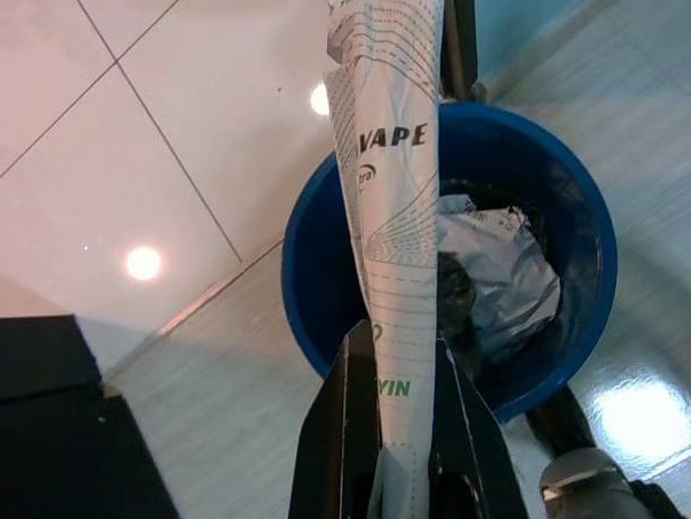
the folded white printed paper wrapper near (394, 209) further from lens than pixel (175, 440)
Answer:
no
